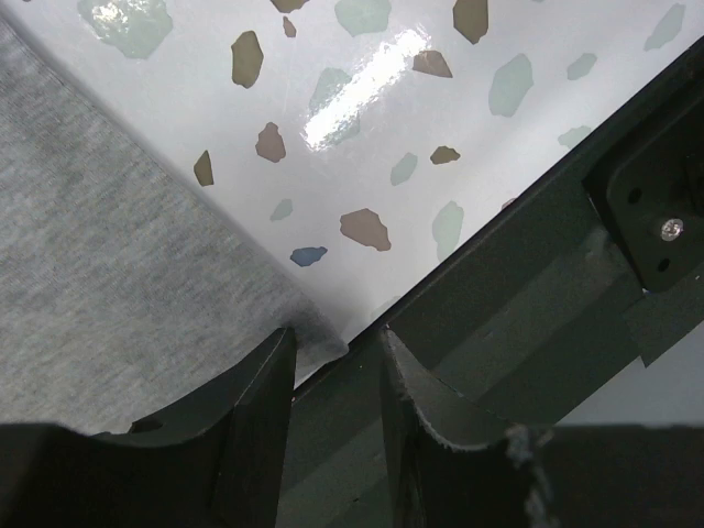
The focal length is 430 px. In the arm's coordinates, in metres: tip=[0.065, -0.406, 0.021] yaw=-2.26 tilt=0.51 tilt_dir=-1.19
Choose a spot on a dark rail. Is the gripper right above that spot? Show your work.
Dark rail: pixel (518, 286)
Going straight down, the gripper lands at: (329, 325)
Error right in the image ≈ 0.075 m
Error up in the image ≈ 0.008 m
Image right, in the arm's axes = (cos(yaw), sin(yaw)) = (cos(-2.26), sin(-2.26)) = (-0.636, -0.772)
Image up, in the arm's axes = (-sin(yaw), cos(yaw)) = (0.772, -0.636)
Move = error right × image right + error up × image up = 0.075 × (-0.636, -0.772) + 0.008 × (0.772, -0.636) = (-0.042, -0.063) m
Target = tip + move = (0.065, -0.406) + (-0.042, -0.063) = (0.023, -0.469) m
Distance to move = √((-0.042)² + (-0.063)²) = 0.076 m
Lined up (within 0.02 m)? 0.076 ≥ 0.02, so no
